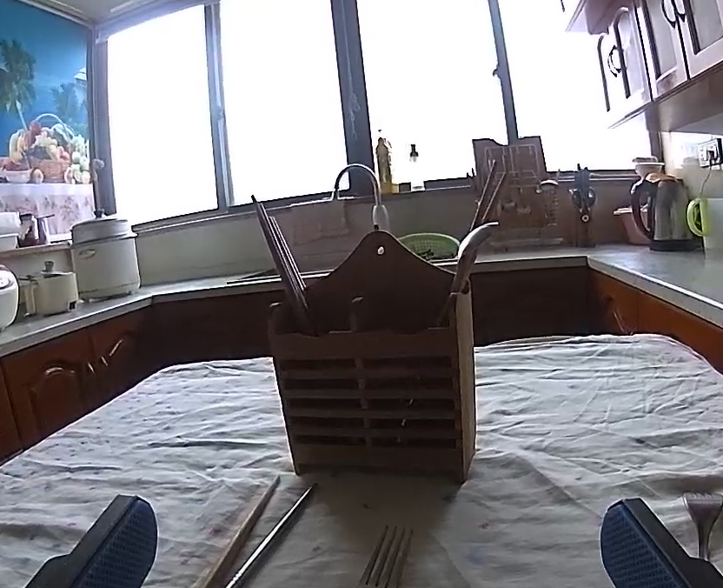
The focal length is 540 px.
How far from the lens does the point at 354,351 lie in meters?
0.384

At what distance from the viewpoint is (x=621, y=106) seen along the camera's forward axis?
5.562 feet

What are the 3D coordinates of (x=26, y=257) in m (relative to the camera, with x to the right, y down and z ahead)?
(-1.301, -0.168, 1.791)

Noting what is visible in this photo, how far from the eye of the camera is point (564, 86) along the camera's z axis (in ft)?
6.866

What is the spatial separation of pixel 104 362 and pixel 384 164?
127.4cm

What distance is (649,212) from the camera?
147.2 centimetres

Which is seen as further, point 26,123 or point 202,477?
point 26,123

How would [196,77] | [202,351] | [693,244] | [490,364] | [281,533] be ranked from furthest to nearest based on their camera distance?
[196,77]
[202,351]
[693,244]
[490,364]
[281,533]

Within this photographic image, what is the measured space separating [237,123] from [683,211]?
1.927m

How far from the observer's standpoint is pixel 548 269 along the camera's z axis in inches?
57.93

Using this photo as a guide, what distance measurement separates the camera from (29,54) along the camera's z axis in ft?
6.325

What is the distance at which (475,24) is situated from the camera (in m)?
2.139

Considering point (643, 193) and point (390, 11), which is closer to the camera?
point (643, 193)

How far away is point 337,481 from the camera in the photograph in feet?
1.280

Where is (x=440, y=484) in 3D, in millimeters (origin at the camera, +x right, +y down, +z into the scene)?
(57, 137, 368)

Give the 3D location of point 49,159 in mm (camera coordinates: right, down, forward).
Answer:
(-1427, -646, 2114)

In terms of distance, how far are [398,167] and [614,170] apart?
920 millimetres

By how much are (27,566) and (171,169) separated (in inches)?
96.47

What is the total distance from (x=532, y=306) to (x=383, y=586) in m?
1.338

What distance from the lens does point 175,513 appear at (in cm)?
35.8

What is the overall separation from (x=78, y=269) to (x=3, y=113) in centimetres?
82.3

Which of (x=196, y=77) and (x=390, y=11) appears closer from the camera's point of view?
(x=390, y=11)

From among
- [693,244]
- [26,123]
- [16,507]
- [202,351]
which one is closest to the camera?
[16,507]
